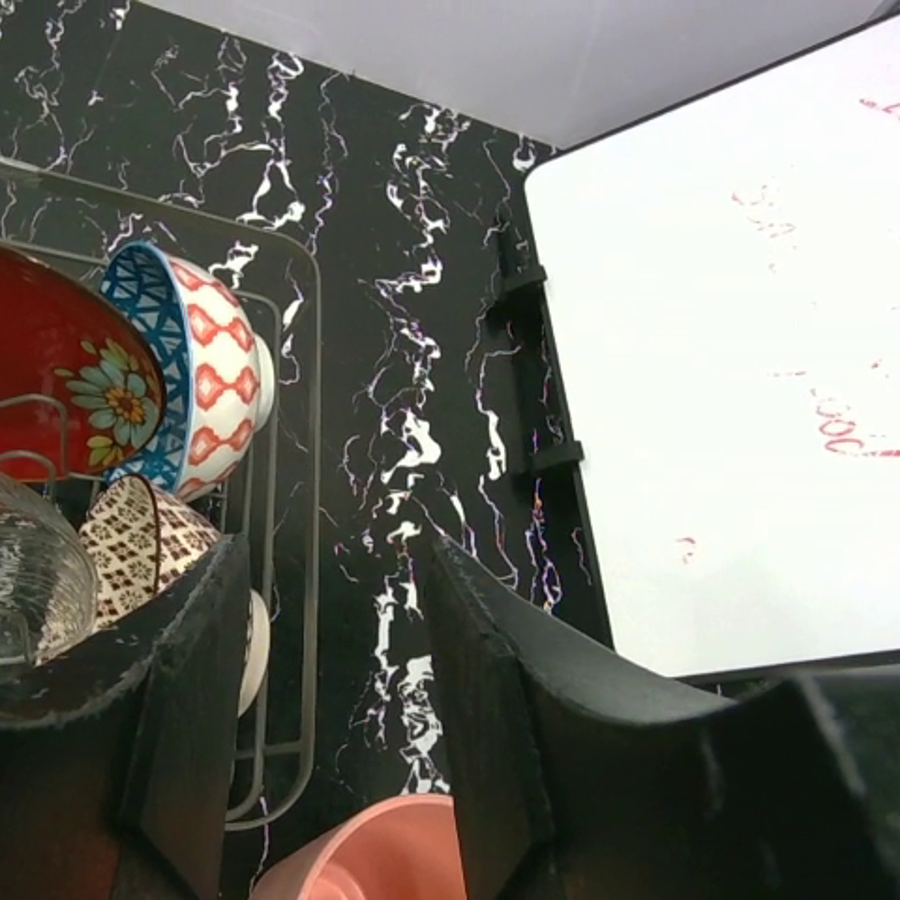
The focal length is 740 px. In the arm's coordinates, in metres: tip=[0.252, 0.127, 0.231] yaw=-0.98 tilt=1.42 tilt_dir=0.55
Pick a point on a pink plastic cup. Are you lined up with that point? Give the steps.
Pink plastic cup: at (362, 859)
Spot straight below the gripper: (200, 744)
Error right in the image ≈ 0.048 m
Error up in the image ≈ -0.049 m
Image right, in the arm's axes = (cos(yaw), sin(yaw)) = (cos(-0.98), sin(-0.98)) = (0.557, -0.830)
Image up, in the arm's axes = (-sin(yaw), cos(yaw)) = (0.830, 0.557)
Move = error right × image right + error up × image up = 0.048 × (0.557, -0.830) + (-0.049) × (0.830, 0.557) = (-0.014, -0.067) m
New position = tip + move = (0.252, 0.127) + (-0.014, -0.067) = (0.238, 0.060) m
Distance to move = √((-0.014)² + (-0.067)²) = 0.068 m
Lined up (within 0.02 m)? 0.068 ≥ 0.02, so no
